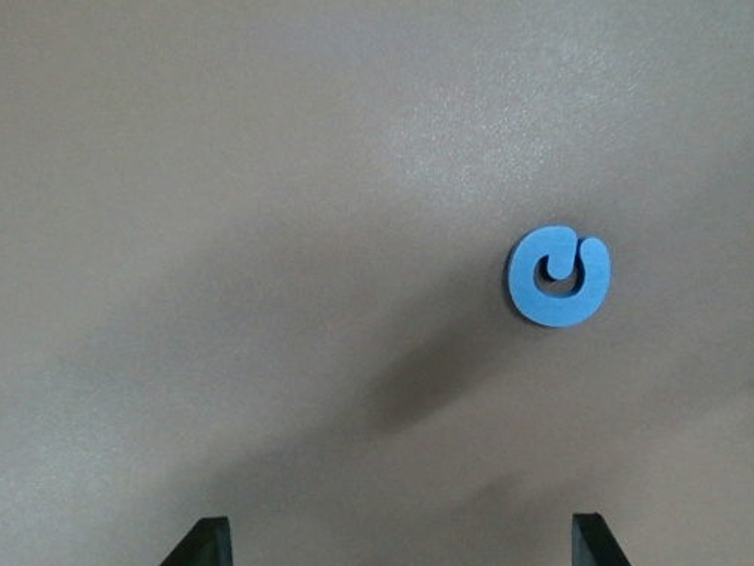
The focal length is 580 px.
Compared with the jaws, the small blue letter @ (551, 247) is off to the right.
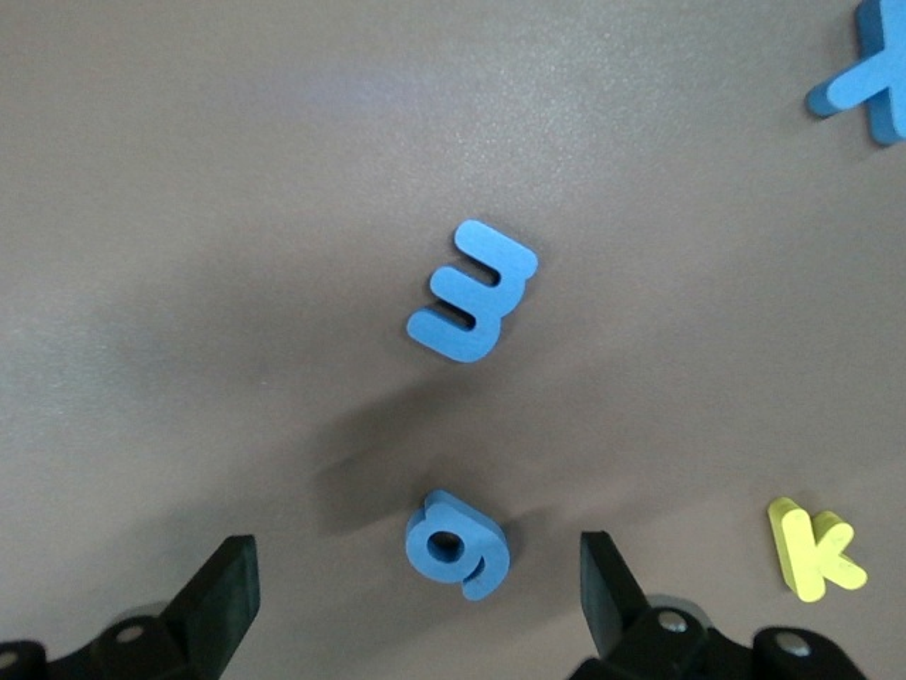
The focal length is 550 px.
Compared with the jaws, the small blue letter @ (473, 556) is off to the right.
